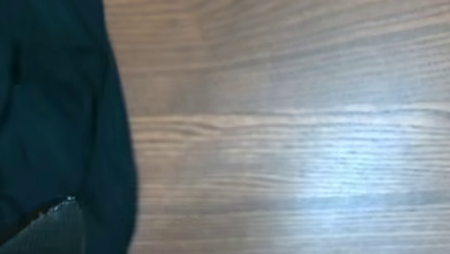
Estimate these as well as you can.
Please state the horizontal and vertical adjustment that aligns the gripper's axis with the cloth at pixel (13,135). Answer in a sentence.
It's 21.4 cm left and 11.8 cm down in the gripper's frame.

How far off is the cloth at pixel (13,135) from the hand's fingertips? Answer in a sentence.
The gap is 31.7 cm.

